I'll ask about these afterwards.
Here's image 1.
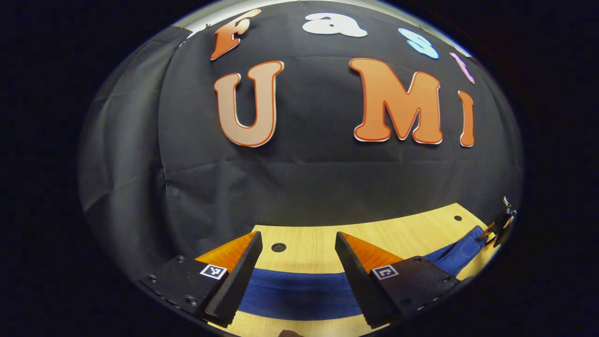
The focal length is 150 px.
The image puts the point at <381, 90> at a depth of 0.342 m.
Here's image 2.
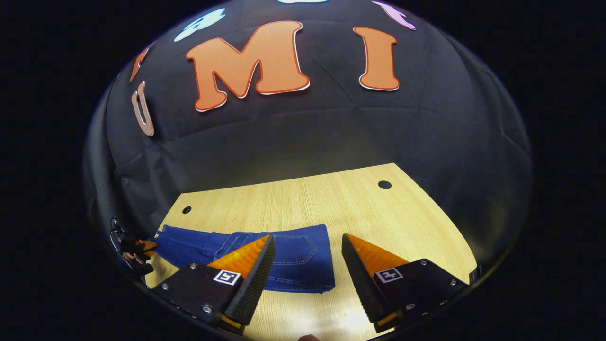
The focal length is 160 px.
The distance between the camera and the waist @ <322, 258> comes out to 0.317 m.
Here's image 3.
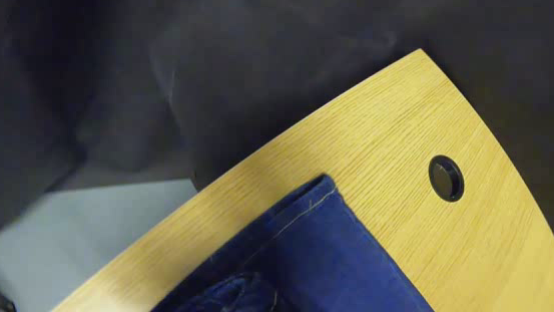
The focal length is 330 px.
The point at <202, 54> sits 0.511 m from the camera.
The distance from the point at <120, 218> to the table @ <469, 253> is 0.906 m.
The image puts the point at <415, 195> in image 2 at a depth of 0.438 m.
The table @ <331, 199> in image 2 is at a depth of 0.517 m.
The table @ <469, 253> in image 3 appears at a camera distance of 0.283 m.
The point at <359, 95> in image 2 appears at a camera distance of 0.383 m.
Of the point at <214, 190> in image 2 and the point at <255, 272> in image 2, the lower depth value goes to the point at <255, 272> in image 2.
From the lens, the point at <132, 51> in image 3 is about 0.509 m away.
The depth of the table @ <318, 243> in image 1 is 0.506 m.
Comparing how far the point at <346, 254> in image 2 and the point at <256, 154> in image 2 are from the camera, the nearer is the point at <346, 254> in image 2.
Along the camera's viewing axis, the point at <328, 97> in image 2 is 0.394 m out.
